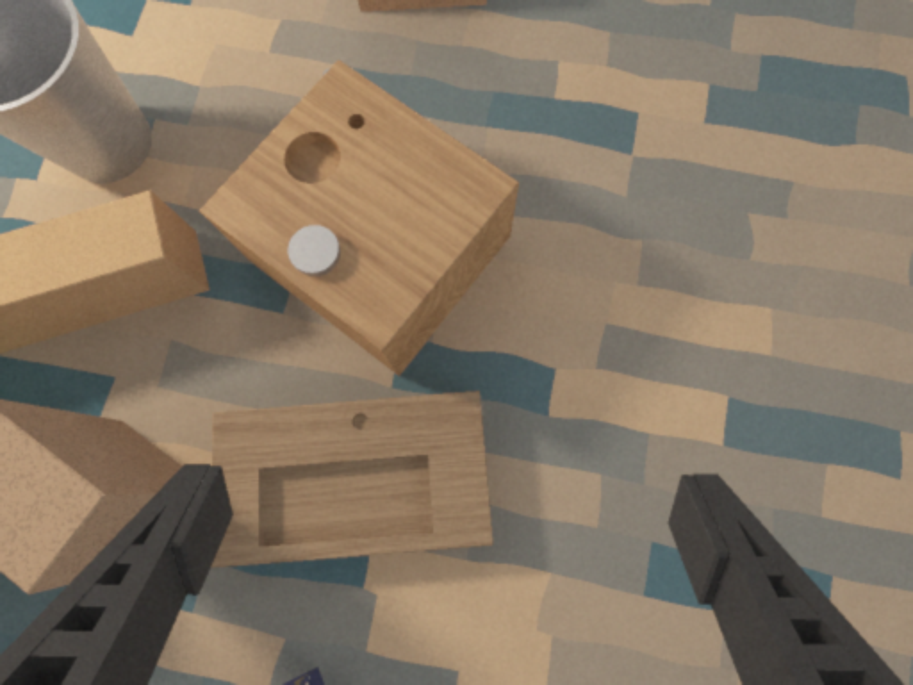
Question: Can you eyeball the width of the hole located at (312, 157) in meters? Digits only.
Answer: 0.030

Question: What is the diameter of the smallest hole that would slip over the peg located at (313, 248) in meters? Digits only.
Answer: 0.025

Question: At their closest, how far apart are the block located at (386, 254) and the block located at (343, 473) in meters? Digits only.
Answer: 0.016

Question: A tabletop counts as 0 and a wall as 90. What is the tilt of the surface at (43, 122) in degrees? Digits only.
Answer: 83

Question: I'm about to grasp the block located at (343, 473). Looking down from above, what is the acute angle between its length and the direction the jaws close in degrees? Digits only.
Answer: 6

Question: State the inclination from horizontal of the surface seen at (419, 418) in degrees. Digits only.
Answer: 0

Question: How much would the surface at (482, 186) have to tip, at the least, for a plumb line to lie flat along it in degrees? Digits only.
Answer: 90

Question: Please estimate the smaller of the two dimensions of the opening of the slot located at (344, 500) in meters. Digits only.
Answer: 0.042

